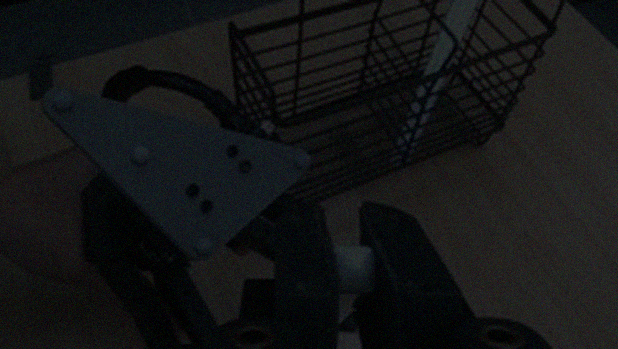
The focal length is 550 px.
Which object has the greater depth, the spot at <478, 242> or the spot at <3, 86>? The spot at <3, 86>.
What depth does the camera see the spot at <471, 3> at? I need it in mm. 390 millimetres.
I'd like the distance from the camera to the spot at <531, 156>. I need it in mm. 465 millimetres.
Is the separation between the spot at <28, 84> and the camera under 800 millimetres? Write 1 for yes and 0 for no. 1
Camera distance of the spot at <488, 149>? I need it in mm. 468 millimetres.
